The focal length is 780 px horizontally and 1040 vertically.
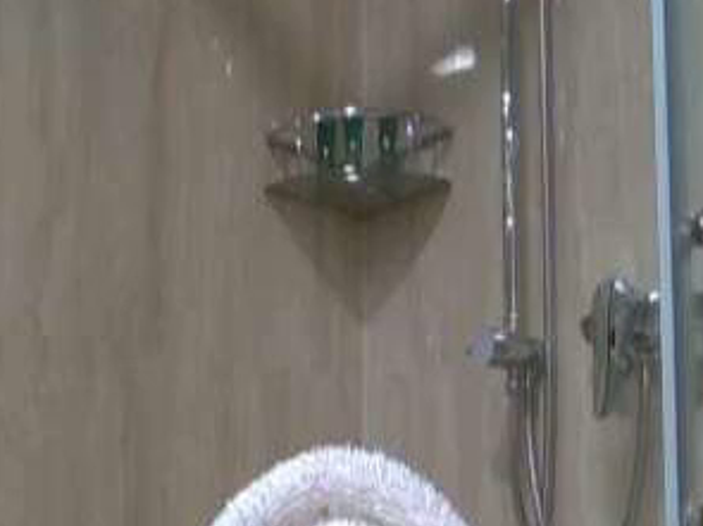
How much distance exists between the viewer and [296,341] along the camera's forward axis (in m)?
1.35

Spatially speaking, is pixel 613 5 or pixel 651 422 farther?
pixel 613 5

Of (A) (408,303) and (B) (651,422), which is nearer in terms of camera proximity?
(B) (651,422)

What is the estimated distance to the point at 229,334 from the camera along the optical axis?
1.26 metres

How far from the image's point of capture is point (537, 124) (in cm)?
119.0

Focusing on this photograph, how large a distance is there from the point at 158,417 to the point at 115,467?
8.8 cm

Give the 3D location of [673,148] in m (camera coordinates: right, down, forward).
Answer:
(0.205, -0.054, 0.512)

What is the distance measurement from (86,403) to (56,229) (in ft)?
0.62

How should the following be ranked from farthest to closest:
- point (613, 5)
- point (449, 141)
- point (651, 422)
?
point (449, 141) > point (613, 5) > point (651, 422)

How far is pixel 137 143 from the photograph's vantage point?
120.6 cm

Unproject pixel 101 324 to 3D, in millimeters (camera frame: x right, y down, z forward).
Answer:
(-366, 67, 1125)

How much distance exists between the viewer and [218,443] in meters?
1.22

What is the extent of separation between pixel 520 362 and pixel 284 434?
41.8 centimetres

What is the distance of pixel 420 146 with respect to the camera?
1.34 meters

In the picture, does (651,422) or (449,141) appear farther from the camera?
(449,141)

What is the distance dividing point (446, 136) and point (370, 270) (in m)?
0.24

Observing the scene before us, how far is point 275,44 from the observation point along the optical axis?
4.606 ft

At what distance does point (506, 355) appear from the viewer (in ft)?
3.57

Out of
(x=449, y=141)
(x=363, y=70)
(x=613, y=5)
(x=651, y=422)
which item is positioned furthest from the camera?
(x=363, y=70)

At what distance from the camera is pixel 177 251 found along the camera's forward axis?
122.5 cm

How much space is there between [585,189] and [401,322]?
0.38 m

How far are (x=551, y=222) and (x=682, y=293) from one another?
25.55 inches

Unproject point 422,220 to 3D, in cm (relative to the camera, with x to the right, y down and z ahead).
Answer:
(12.1, -5.4, 136.5)
